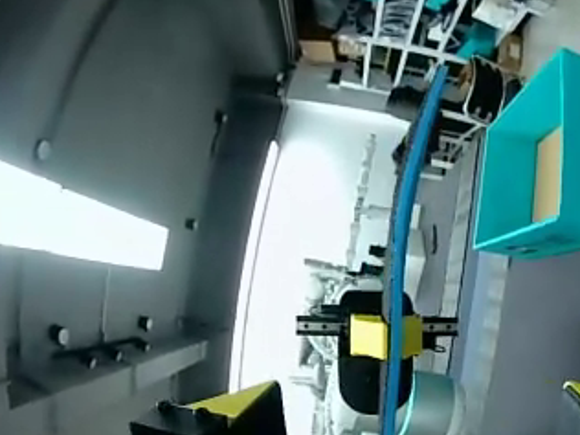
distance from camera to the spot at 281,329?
About 4.92 meters from the camera.
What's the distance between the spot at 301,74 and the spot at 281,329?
roughly 3.55 meters
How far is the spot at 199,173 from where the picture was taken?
Roughly 5.08 meters.
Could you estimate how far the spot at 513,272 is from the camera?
Estimated at 0.82 meters.
